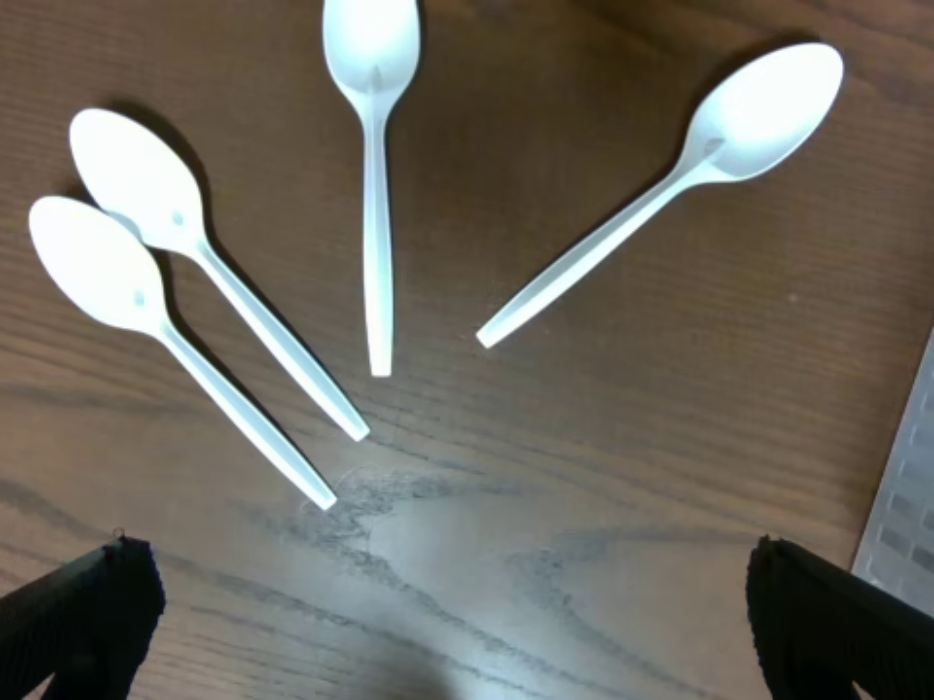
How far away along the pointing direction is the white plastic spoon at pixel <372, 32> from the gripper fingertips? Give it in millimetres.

Roughly 200 millimetres

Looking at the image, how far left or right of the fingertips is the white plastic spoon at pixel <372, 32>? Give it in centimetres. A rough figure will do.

Left: 3 centimetres

